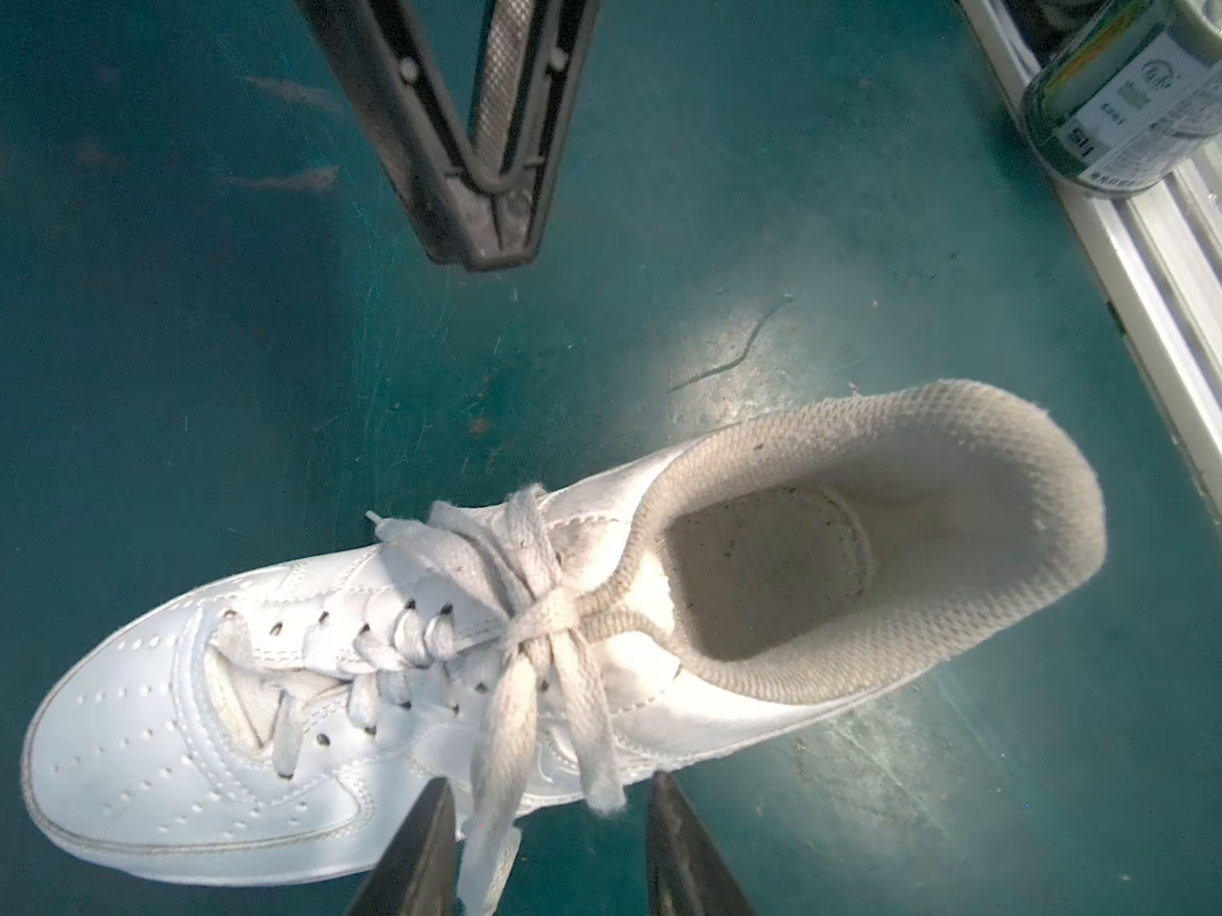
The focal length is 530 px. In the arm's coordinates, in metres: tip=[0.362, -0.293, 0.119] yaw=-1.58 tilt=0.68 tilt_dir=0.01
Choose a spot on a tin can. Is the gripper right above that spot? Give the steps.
Tin can: at (1156, 110)
Going straight down, the gripper lands at: (546, 746)
Offset right in the picture ~ 0.252 m
Offset up in the picture ~ 0.213 m
Picture right, in the arm's axes = (cos(yaw), sin(yaw)) = (cos(-1.58), sin(-1.58)) = (-0.009, -1.000)
Picture up, in the arm's axes = (-sin(yaw), cos(yaw)) = (1.000, -0.009)
Move = offset right * picture right + offset up * picture up = 0.252 * (-0.009, -1.000) + 0.213 * (1.000, -0.009) = (0.211, -0.254) m
Target = tip + move = (0.362, -0.293) + (0.211, -0.254) = (0.573, -0.547) m
Distance to move = sqrt(0.211**2 + (-0.254)**2) = 0.330 m
Lined up (within 0.02 m)? 0.330 >= 0.02, so no
